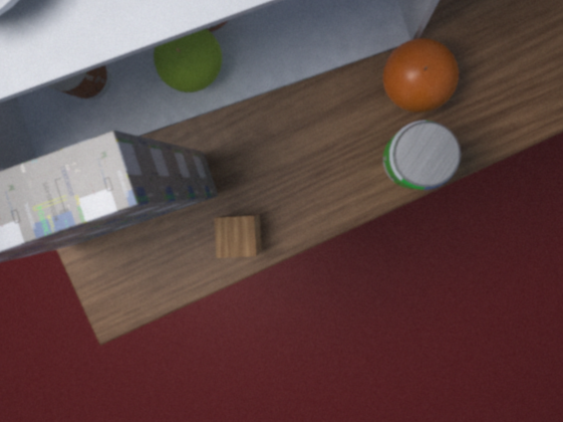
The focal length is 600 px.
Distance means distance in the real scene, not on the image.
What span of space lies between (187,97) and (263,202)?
155 mm

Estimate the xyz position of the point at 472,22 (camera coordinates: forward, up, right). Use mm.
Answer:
(687, 215, 218)

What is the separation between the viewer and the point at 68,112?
2.394 feet

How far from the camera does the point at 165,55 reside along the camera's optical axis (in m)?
0.645

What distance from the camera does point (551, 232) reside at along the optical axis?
1.570 metres

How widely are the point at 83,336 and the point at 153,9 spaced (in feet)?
4.824

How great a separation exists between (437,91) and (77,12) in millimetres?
375

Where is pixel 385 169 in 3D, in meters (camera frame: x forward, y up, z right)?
(0.695, 0.048, 0.119)

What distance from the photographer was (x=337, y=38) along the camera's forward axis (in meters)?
0.694

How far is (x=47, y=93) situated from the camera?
73.1 centimetres

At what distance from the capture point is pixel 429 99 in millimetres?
634

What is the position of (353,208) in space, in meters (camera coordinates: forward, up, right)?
(0.709, 0.003, 0.084)

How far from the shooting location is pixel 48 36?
41.3 centimetres

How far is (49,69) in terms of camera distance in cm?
41.4

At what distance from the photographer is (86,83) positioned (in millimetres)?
663

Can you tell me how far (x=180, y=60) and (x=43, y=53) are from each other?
241mm
